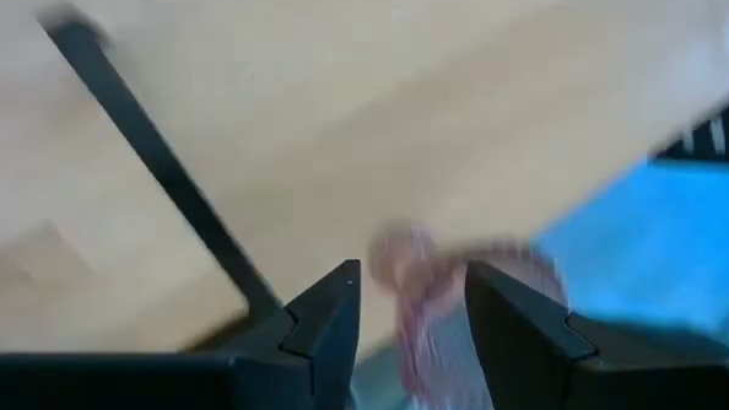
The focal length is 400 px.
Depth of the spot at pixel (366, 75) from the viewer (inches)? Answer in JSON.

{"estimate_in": 7.8}

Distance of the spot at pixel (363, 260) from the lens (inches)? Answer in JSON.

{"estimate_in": 8.5}

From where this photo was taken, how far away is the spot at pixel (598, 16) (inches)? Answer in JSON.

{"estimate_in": 8.9}

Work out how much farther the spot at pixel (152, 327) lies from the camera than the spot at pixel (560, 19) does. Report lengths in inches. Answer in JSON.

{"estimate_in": 4.5}

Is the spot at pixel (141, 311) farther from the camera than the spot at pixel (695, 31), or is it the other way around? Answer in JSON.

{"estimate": "spot at pixel (141, 311)"}

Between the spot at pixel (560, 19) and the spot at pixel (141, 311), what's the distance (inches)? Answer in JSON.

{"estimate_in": 14.6}

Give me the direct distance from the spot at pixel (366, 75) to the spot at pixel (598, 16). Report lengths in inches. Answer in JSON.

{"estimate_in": 5.7}

